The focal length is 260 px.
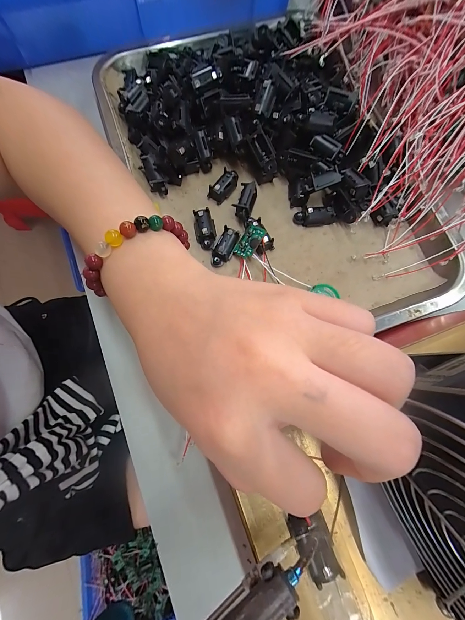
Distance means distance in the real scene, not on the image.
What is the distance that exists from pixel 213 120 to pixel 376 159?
0.486ft

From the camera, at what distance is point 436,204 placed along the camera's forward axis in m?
0.227

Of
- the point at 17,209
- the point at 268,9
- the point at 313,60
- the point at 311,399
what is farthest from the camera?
the point at 17,209

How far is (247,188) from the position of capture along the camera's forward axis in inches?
9.14

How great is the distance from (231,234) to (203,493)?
0.206 m

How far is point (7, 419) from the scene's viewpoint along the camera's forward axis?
0.828 feet

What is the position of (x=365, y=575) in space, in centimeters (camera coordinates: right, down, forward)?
(6.8, 13.6, 13.3)

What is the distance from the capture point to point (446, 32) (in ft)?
0.727

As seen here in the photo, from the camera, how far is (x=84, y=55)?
11.01 inches

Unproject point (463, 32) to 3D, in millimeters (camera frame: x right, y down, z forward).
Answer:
(197, -236, 220)

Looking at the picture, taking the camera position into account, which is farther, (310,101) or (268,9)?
(268,9)

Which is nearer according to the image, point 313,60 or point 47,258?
point 313,60

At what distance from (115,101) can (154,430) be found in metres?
0.304

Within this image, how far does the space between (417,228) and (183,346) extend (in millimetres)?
245

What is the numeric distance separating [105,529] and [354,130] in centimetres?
54.0

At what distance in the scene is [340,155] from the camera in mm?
236

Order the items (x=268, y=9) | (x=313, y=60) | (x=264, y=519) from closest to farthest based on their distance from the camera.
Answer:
(x=264, y=519), (x=313, y=60), (x=268, y=9)

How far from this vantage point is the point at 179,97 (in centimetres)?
21.6

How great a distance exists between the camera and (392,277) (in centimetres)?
23.1

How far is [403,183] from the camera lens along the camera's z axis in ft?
0.754

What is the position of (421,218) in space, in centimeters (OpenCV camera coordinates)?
(16.8, -8.1, 23.1)

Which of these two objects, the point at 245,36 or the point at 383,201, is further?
the point at 245,36

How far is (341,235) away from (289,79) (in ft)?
0.476
